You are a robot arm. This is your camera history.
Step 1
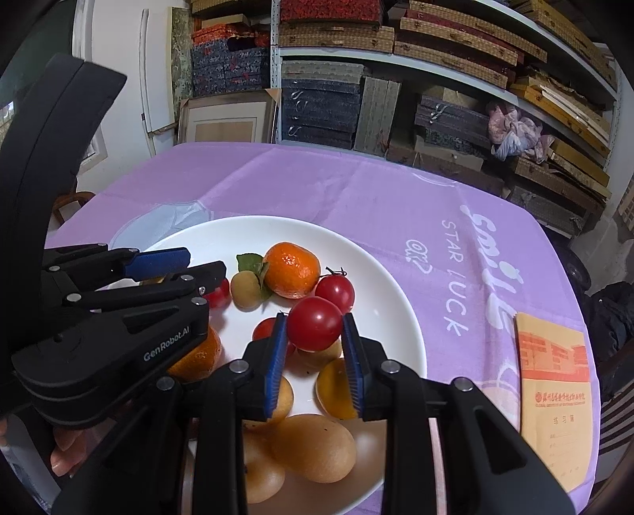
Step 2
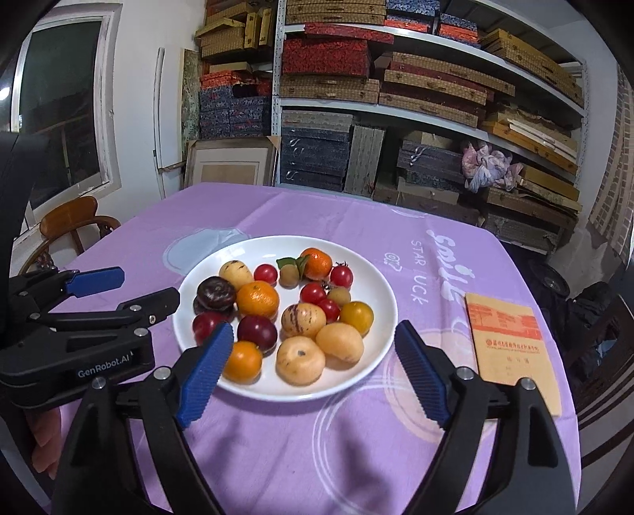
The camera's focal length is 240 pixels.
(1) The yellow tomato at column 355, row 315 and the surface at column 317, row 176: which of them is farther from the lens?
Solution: The surface at column 317, row 176.
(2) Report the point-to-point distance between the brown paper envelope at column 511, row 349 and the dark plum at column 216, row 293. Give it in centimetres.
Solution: 38 cm.
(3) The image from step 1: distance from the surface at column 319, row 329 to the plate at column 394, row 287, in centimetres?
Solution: 9 cm.
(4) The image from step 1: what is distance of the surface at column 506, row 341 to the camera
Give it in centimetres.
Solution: 17 cm.
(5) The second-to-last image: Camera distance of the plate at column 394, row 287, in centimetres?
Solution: 18 cm.
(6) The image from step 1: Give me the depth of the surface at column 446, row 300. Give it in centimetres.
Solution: 21 cm.
